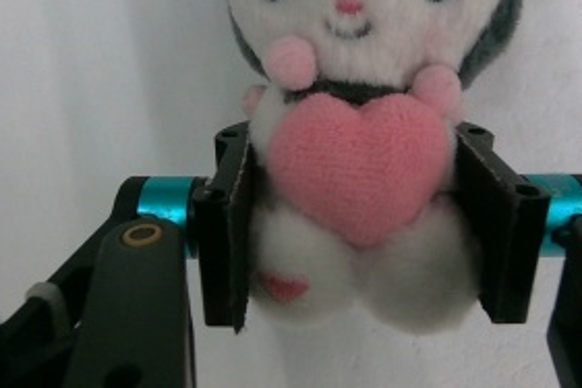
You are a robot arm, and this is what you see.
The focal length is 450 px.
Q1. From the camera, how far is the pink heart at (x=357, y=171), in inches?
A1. Roughly 2.7 in.

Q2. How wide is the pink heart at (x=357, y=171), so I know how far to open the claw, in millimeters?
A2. Roughly 27 mm.

